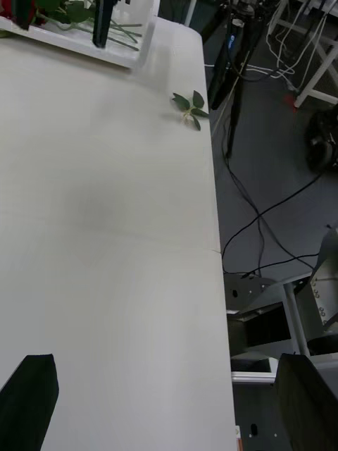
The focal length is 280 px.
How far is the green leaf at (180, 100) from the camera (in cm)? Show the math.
Actual size ≈ 5.3 cm
Edge pixels: (173, 93), (188, 108)
Apparent size = √((188 − 173)² + (108 − 93)²) = 21 px
Depth = focal length × actual size / apparent size = 280 × 5.3 / 21 = 70.7 cm
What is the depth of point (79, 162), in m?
0.474
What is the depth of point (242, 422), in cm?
80.7
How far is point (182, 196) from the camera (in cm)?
49.8
